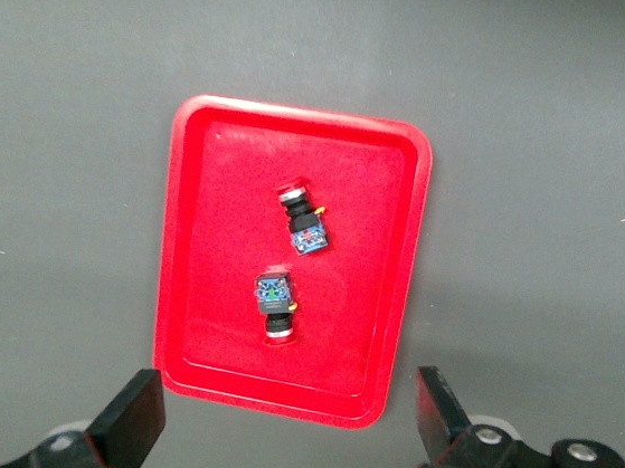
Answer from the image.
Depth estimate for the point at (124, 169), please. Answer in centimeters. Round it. Its depth is about 49 cm.
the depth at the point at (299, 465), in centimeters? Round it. Maybe 52 cm.
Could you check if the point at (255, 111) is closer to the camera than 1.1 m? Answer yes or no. Yes
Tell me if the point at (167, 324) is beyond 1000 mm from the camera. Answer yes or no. No
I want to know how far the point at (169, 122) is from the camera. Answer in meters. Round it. It's 0.48 m away.
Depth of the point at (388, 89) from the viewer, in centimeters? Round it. The depth is 44 cm.
